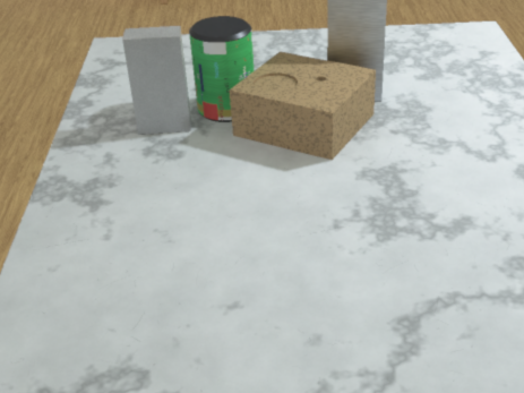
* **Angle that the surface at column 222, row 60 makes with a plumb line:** 0°
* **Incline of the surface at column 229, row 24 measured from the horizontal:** 0°
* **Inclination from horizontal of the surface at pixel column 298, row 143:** 90°
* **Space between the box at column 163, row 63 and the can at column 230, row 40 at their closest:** 12 mm
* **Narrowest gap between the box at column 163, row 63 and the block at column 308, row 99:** 53 mm
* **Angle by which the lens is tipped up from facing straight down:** 56°
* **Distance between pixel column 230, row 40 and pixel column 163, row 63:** 81 mm
